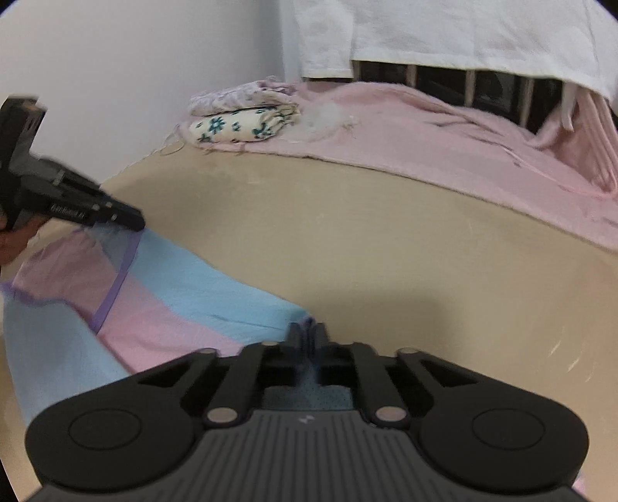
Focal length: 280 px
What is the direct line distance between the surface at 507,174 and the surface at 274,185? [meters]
0.330
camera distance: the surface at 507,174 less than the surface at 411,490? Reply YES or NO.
NO
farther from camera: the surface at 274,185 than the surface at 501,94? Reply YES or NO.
NO
